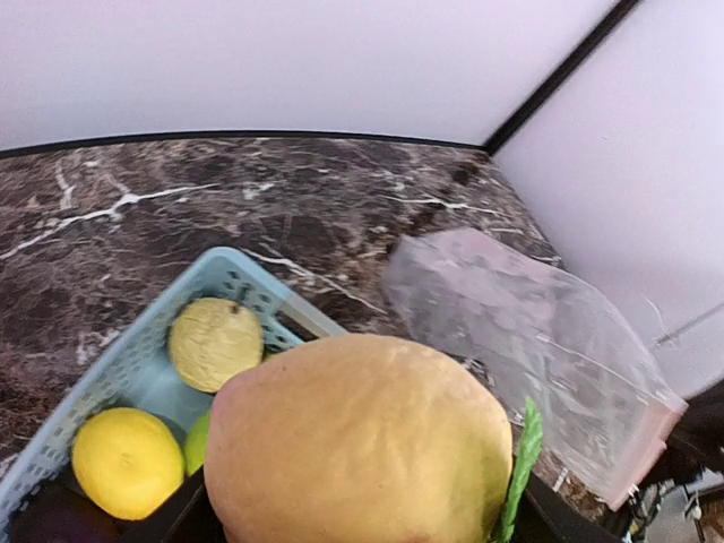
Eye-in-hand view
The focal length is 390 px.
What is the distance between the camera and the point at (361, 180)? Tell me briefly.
Looking through the camera, the point at (361, 180) is about 0.539 metres away.
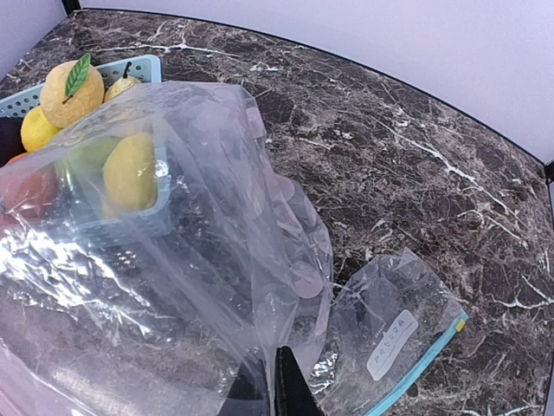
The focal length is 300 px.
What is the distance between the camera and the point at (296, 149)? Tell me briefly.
Looking through the camera, the point at (296, 149) is about 0.367 metres away.
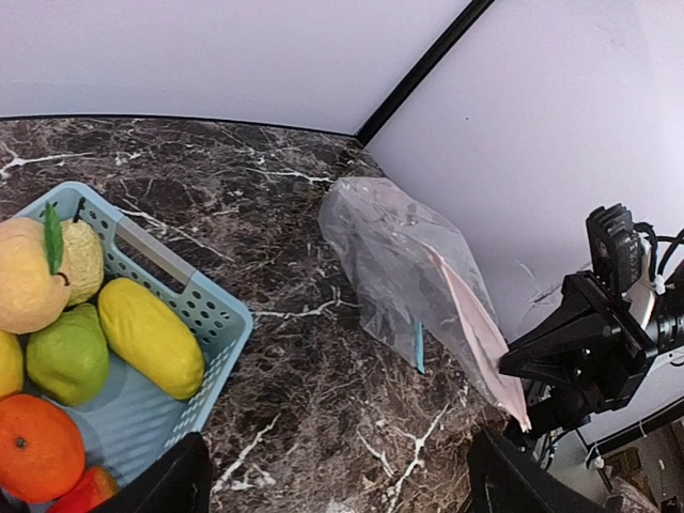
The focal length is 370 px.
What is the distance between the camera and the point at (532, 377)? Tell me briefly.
Looking through the camera, the point at (532, 377) is about 0.229 metres away.
